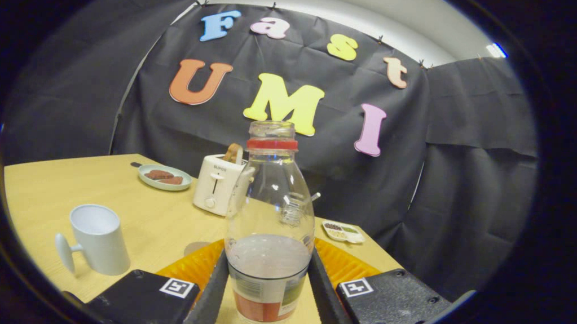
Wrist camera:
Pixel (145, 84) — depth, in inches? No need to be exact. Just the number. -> 28
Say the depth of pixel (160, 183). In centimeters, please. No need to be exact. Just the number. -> 44
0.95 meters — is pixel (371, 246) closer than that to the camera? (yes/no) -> yes
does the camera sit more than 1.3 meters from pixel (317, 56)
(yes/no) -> no
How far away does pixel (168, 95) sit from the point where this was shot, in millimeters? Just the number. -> 762
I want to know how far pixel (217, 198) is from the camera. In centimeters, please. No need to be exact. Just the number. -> 44
